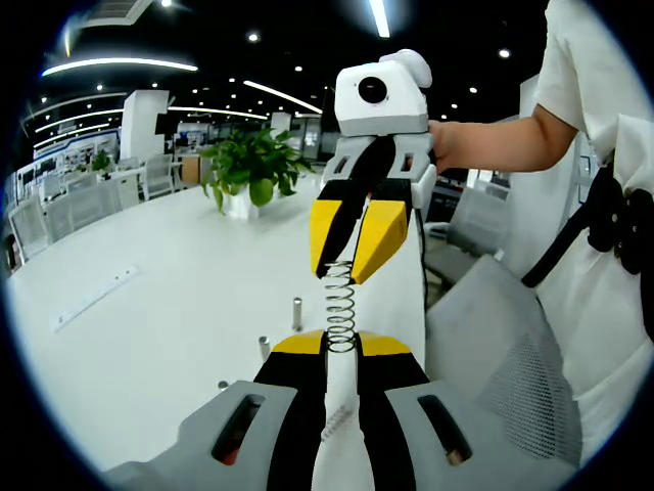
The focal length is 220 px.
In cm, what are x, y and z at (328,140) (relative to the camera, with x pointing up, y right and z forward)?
(264.5, -20.1, 535.7)

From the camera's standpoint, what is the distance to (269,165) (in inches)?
22.94

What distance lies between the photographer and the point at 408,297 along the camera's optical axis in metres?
0.411

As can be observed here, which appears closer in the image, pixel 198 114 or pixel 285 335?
pixel 285 335

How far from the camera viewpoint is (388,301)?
0.393 metres

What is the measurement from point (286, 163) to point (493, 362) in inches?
27.42

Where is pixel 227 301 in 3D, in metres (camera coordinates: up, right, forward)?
(-0.105, -0.187, 0.328)

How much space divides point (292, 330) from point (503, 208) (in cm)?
175.9

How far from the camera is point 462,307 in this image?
28.8cm

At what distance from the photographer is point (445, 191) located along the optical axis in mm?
2487

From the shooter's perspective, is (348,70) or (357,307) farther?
(357,307)

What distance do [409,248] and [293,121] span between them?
611.1cm

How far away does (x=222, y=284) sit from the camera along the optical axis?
36.5cm

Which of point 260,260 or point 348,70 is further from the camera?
point 260,260

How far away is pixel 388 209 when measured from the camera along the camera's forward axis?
4.51 inches

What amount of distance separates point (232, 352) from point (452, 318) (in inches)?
13.10

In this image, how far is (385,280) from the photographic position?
457 millimetres

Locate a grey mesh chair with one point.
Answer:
(511, 348)
